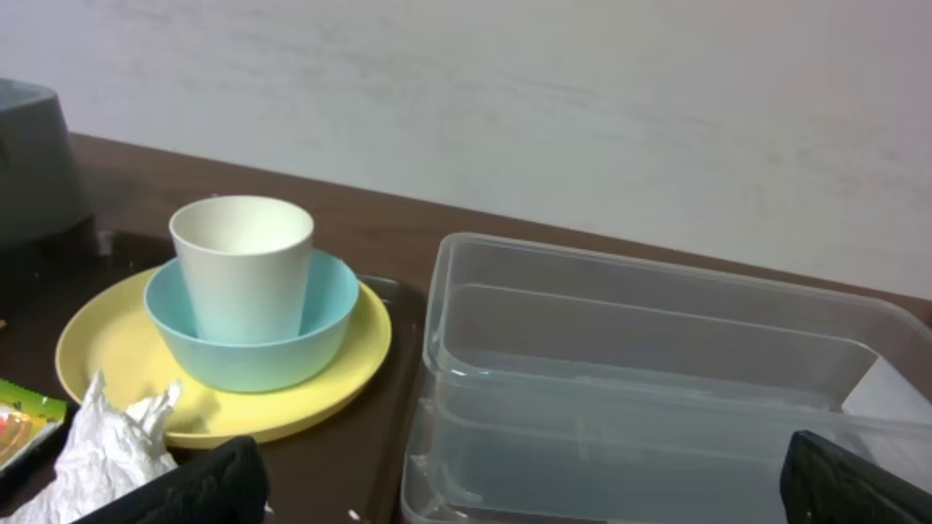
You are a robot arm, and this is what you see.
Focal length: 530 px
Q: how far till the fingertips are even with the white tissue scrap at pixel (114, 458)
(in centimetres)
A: ~9.8 centimetres
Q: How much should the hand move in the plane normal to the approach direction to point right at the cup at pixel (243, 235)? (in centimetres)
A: 16.8 centimetres left; 3.3 centimetres down
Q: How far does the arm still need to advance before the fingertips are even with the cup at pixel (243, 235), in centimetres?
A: ~23.4 centimetres
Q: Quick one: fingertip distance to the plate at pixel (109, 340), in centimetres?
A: ~33.1 centimetres
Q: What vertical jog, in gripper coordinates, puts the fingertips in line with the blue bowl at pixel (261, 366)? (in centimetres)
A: 9.1 centimetres down
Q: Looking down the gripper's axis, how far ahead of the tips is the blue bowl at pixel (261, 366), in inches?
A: ~7.0 inches
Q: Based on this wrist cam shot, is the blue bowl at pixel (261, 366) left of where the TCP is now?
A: yes
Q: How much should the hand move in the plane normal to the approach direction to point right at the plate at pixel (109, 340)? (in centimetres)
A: 24.7 centimetres left; 8.9 centimetres down
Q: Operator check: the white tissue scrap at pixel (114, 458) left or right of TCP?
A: left
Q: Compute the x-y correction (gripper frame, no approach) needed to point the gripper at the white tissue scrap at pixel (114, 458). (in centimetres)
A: 17.0 centimetres left; 8.6 centimetres down
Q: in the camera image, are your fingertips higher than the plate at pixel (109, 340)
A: no
